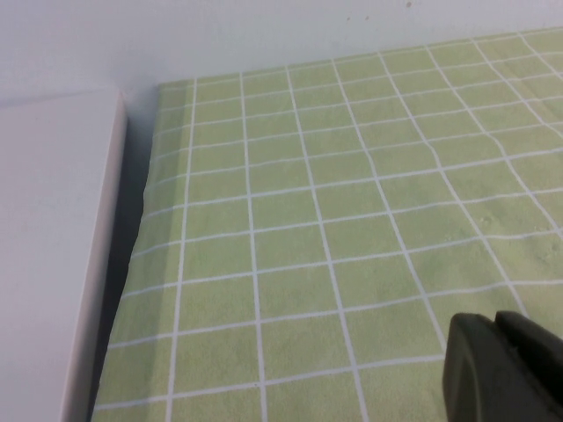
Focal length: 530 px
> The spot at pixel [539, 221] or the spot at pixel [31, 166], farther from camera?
the spot at pixel [31, 166]
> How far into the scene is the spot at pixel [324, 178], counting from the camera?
approximately 16.8 inches
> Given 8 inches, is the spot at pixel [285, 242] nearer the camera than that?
no
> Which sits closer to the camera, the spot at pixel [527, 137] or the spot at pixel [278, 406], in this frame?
the spot at pixel [278, 406]
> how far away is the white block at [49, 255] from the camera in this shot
approximately 15.4 inches
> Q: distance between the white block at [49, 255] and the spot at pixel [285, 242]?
approximately 6.9 inches
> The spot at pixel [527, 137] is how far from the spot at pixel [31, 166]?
approximately 17.0 inches
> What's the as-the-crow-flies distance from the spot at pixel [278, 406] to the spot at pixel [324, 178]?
approximately 7.9 inches
